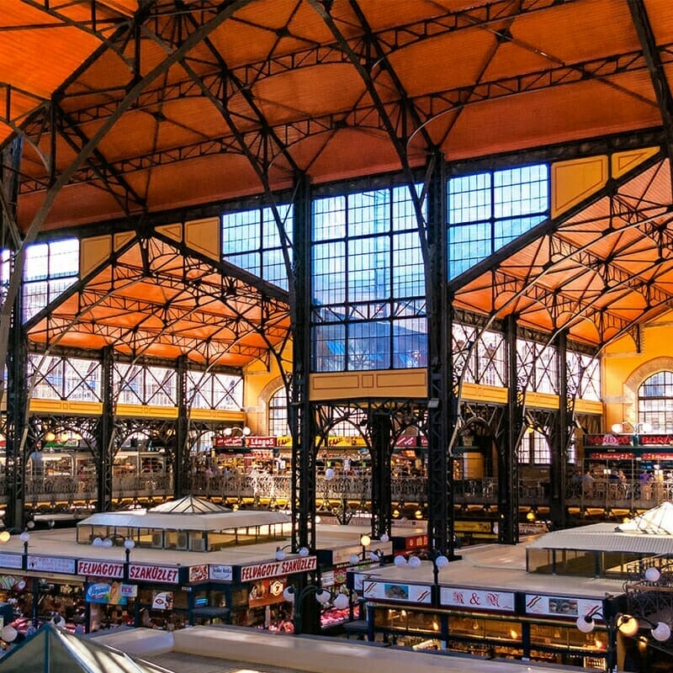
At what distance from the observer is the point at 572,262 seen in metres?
36.0

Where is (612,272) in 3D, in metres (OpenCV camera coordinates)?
(11.47, -2.65, 40.41)

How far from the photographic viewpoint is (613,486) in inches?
1698

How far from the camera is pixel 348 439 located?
54.3 metres

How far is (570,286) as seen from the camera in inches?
1583

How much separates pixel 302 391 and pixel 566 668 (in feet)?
65.8

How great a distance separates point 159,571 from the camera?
2995 centimetres

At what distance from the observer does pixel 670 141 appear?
26.8 metres

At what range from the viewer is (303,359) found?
34.0 metres

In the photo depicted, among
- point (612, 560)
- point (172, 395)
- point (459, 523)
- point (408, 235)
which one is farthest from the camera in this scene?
point (172, 395)

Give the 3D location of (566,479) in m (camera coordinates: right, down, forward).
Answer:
(10.49, 6.50, 44.22)

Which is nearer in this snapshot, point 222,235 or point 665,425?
point 222,235

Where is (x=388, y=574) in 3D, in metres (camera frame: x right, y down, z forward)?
(1.50, 6.91, 28.09)

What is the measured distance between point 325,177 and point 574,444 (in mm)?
23143

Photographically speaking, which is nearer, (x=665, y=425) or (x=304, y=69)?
(x=304, y=69)

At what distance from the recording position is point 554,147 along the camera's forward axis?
30.1 metres

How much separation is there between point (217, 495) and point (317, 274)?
22.9 metres

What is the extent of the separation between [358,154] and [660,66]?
1109 cm

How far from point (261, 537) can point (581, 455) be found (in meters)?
19.6

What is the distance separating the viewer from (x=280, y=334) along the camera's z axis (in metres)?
57.9

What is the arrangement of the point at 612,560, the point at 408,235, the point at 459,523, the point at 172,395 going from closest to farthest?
the point at 612,560 < the point at 408,235 < the point at 459,523 < the point at 172,395

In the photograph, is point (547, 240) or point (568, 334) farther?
point (568, 334)

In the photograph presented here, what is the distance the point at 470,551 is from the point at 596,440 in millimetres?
16521
